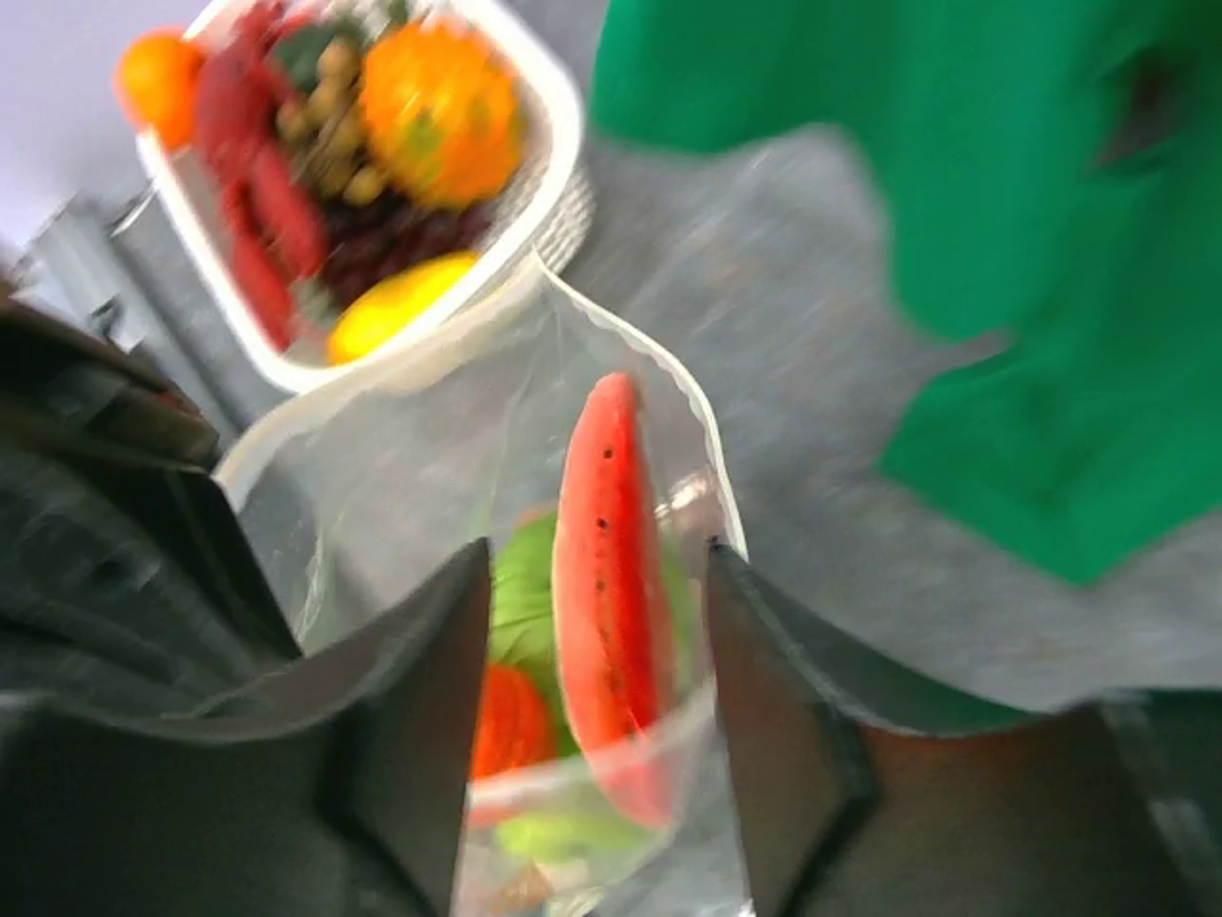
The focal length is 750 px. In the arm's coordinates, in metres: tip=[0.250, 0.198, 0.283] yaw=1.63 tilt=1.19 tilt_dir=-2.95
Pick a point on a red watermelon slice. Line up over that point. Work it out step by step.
Red watermelon slice: at (608, 597)
Spot straight below the gripper: (764, 644)
Offset right in the picture ≈ -0.028 m
Offset up in the picture ≈ 0.006 m
Picture right, in the arm's axes = (cos(yaw), sin(yaw)) = (cos(1.63), sin(1.63)) = (-0.059, 0.998)
Picture up, in the arm's axes = (-sin(yaw), cos(yaw)) = (-0.998, -0.059)
Move = offset right × picture right + offset up × picture up = -0.028 × (-0.059, 0.998) + 0.006 × (-0.998, -0.059) = (-0.004, -0.028) m
Goal = tip + move = (0.250, 0.198) + (-0.004, -0.028) = (0.246, 0.170) m
Length of the move = √((-0.004)² + (-0.028)²) = 0.028 m
Lined up before moving (within 0.02 m)? 0.028 ≥ 0.02, so no
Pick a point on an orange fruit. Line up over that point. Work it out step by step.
Orange fruit: at (443, 115)
Spot straight below the gripper: (764, 644)
Offset right in the picture ≈ -0.148 m
Offset up in the picture ≈ 0.295 m
Picture right, in the arm's axes = (cos(yaw), sin(yaw)) = (cos(1.63), sin(1.63)) = (-0.059, 0.998)
Picture up, in the arm's axes = (-sin(yaw), cos(yaw)) = (-0.998, -0.059)
Move = offset right × picture right + offset up × picture up = -0.148 × (-0.059, 0.998) + 0.295 × (-0.998, -0.059) = (-0.286, -0.165) m
Goal = tip + move = (0.250, 0.198) + (-0.286, -0.165) = (-0.036, 0.033) m
Length of the move = √((-0.286)² + (-0.165)²) = 0.330 m
Lined up before moving (within 0.02 m)? 0.330 ≥ 0.02, so no
